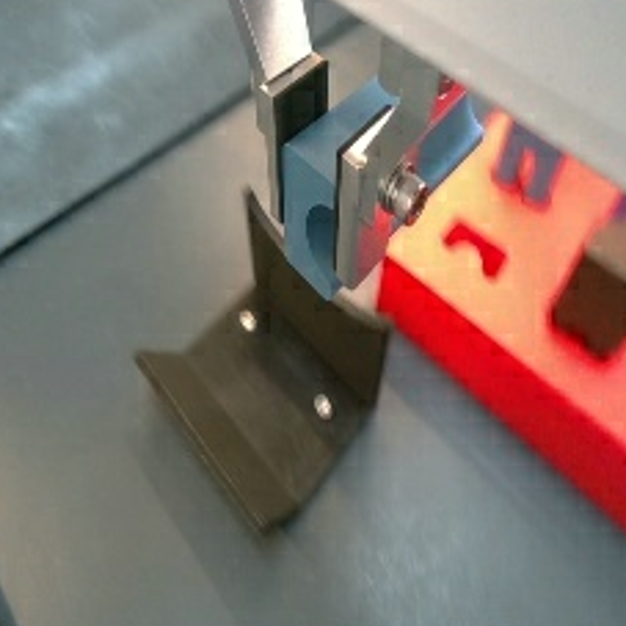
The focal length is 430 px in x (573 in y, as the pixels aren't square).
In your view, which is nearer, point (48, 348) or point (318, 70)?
point (318, 70)

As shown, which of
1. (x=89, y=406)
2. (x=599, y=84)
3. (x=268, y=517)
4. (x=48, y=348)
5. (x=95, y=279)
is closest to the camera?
(x=599, y=84)

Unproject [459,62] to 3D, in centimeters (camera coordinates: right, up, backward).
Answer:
(2.5, 3.2, -7.3)

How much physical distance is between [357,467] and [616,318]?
0.160 meters

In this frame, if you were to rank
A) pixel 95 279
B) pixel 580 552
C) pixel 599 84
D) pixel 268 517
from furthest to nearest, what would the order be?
pixel 95 279 → pixel 580 552 → pixel 268 517 → pixel 599 84

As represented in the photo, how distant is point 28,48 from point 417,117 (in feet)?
1.319

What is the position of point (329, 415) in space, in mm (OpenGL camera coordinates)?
(11, -51, -285)

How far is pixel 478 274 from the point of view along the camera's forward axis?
0.286 meters

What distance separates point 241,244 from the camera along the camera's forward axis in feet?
1.203

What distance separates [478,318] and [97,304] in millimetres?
281

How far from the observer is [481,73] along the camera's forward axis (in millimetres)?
71

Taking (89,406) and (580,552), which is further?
(89,406)

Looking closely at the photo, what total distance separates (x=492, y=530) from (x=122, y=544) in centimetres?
22.1

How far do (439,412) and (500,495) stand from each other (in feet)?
0.173

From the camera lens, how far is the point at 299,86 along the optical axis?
13.4cm

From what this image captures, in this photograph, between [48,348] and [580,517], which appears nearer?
[580,517]

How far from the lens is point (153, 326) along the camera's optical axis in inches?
12.85

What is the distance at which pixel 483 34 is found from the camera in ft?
0.224

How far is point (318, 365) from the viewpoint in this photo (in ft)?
0.994

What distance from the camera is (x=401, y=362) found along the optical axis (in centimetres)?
31.3

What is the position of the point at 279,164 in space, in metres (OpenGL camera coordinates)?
(-0.011, 0.037, -0.142)

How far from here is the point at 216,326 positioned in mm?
318

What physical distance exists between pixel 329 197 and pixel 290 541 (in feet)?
0.584
